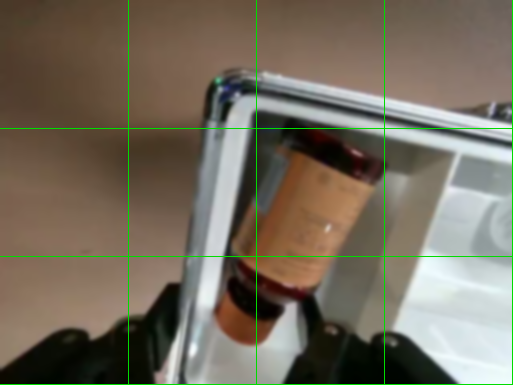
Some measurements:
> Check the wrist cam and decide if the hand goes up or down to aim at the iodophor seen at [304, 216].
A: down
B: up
B
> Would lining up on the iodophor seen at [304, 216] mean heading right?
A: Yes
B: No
A
